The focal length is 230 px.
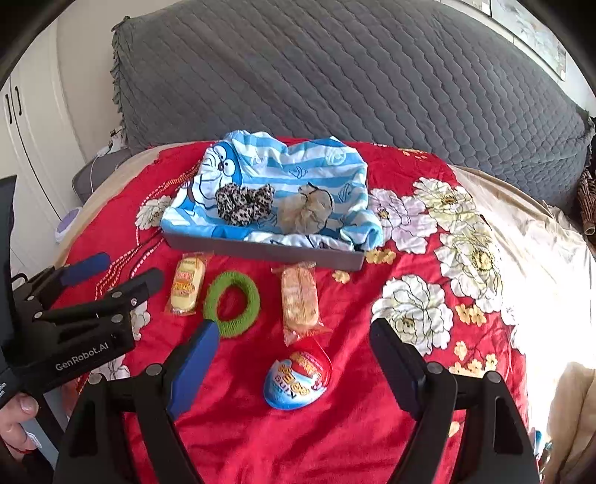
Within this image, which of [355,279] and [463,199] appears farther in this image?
[463,199]

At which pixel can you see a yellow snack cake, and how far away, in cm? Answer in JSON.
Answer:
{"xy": [186, 285], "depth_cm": 26.6}

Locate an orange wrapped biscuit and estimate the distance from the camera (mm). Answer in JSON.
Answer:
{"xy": [300, 300], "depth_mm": 239}

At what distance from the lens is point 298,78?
1.572 ft

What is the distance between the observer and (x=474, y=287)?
24.4 cm

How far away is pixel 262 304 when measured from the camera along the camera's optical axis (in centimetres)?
26.6

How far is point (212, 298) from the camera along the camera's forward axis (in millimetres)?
254

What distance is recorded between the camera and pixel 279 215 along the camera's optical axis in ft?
1.012

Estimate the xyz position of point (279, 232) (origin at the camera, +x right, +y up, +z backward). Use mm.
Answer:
(-24, 41, -329)

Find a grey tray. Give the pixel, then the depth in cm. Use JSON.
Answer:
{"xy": [261, 251], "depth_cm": 29.6}

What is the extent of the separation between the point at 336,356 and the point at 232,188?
0.281 m

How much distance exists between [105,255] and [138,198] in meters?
0.300

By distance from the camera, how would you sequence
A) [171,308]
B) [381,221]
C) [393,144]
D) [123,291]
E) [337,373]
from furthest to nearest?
1. [393,144]
2. [381,221]
3. [171,308]
4. [337,373]
5. [123,291]

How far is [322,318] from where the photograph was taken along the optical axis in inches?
9.76

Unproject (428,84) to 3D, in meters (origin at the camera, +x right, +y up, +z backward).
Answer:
(0.371, 0.497, -0.419)

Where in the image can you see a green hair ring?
(232, 303)

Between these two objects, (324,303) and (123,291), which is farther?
(324,303)

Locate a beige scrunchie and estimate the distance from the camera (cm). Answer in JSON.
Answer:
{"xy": [306, 212], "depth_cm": 29.2}

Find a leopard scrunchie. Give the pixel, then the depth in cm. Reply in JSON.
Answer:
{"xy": [244, 205], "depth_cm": 33.9}

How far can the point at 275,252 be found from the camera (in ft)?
0.957

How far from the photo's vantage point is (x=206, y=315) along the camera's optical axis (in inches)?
9.51

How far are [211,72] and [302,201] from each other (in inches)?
22.24

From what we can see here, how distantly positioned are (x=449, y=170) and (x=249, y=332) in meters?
0.535
